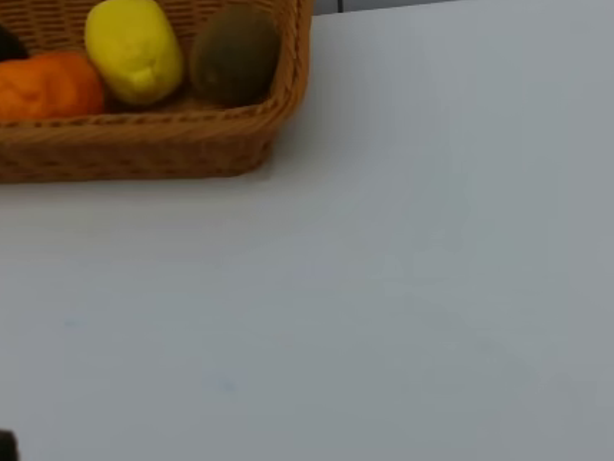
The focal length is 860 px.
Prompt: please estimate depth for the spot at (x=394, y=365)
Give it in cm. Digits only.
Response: 44.7

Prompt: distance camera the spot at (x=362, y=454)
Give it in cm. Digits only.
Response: 41.4

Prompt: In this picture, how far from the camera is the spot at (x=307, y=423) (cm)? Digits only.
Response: 42.8

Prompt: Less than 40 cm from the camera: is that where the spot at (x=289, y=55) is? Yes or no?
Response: No.

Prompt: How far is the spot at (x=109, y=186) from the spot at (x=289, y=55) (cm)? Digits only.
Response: 14.2

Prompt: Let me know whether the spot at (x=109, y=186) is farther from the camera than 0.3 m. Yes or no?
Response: Yes.

